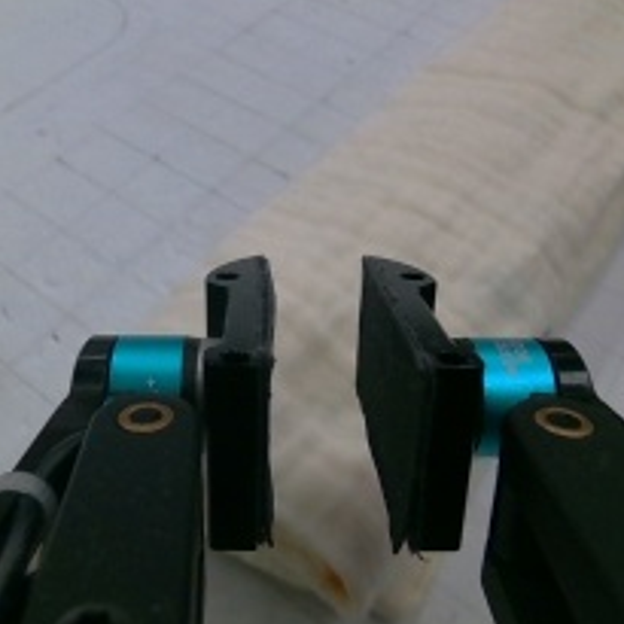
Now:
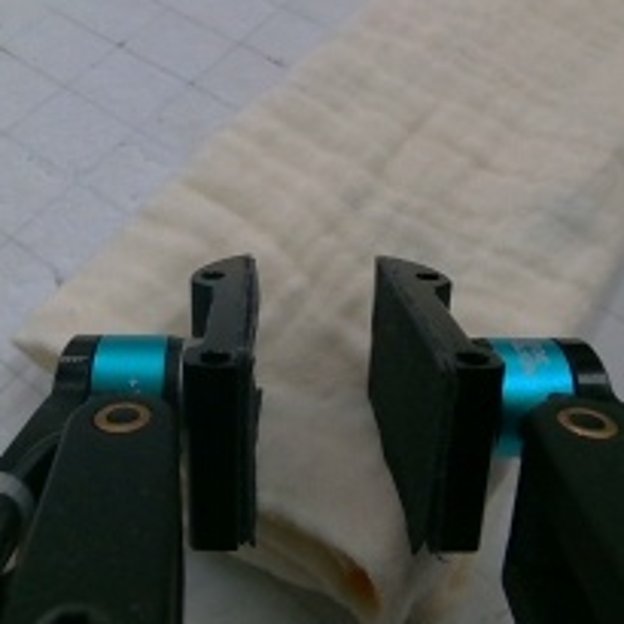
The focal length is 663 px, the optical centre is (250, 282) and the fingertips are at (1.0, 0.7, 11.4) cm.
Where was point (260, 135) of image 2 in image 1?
[269, 228]
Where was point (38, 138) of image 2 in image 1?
[89, 234]
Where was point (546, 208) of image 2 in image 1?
[490, 282]
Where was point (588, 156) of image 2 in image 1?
[523, 245]
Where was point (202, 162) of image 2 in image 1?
[222, 253]
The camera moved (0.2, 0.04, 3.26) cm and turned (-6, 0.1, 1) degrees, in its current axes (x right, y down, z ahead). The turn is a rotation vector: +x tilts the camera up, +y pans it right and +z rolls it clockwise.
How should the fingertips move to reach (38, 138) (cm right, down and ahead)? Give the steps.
In image 1: (89, 234)
Lens distortion: small
Corrected for the turn = (89, 234) rotated by (6, -0.1, -1) degrees = (84, 166)
Parallax in x = 84 - 38 = 46 px
Pixels from centre = 84 - 250 = -166 px
Depth = (focal length * move right - pixels from centre * move ahead) / parallax = (663 * 0.2 - (-166) * 3.26) / 46 = (132.6 - (-541.16)) / 46 = 673.76 / 46 = 14.6 cm
Right of the camera = (x - centre x) * depth / focal length = (38 - 250) * 14.6 / 663 = -4.7 cm
Down from the camera = (y - centre y) * depth / focal length = (138 - 282) * 14.6 / 663 = -3.2 cm
From the fingertips = (right, down, depth) - fingertips = (-4.7, -3.2, 14.6) - (1.0, 0.7, 11.4) = (-5.7, -3.9, 3.2) cm
Between the fingers? no
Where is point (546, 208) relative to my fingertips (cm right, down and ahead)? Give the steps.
In image 1: (490, 282)
Lens distortion: small
Corrected for the turn = (490, 282) rotated by (6, -0.1, -1) degrees = (489, 208)
Parallax in x = 489 - 546 = -57 px
Pixels from centre = 489 - 250 = 239 px
Depth = (focal length * move right - pixels from centre * move ahead) / parallax = (663 * 0.2 - 239 * 3.26) / (-57) = (132.6 - 779.14) / (-57) = -646.54 / (-57) = 11.3 cm
Right of the camera = (x - centre x) * depth / focal length = (546 - 250) * 11.3 / 663 = 5.0 cm
Down from the camera = (y - centre y) * depth / focal length = (208 - 282) * 11.3 / 663 = -1.3 cm
From the fingertips = (right, down, depth) - fingertips = (5.0, -1.3, 11.3) - (1.0, 0.7, 11.4) = (4.0, -2.0, -0.1) cm
Between the fingers? no
